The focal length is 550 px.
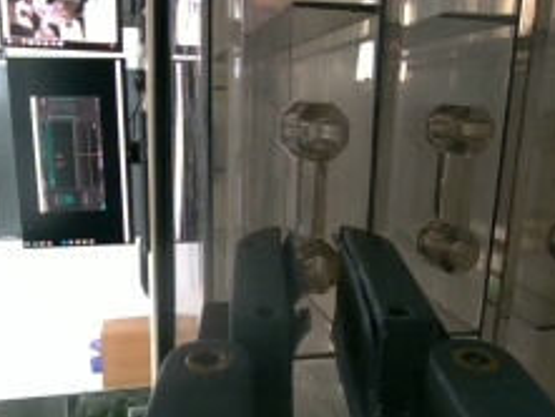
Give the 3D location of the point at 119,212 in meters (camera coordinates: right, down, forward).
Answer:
(-0.443, 0.011, 1.513)

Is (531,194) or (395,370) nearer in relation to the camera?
(395,370)

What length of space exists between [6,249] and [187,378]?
322.5cm

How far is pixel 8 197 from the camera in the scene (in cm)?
290.5

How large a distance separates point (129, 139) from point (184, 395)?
1.49 metres

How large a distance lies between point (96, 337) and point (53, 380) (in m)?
0.36

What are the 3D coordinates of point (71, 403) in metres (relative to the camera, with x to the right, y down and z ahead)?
(-1.212, 1.144, 3.100)

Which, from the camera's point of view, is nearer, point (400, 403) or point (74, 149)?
point (400, 403)

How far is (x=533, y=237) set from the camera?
0.382 ft

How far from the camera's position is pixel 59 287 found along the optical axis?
9.844 ft

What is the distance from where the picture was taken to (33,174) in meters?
1.47

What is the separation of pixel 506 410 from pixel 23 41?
1527 millimetres

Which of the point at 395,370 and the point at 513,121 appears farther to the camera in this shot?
the point at 513,121

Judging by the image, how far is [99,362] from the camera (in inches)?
121.14

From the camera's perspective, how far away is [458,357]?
0.237 feet

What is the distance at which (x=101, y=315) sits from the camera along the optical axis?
3061 mm

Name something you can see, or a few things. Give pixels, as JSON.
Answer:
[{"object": "smoky plastic drawer box", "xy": [428, 126]}]

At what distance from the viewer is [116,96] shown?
1.45 metres
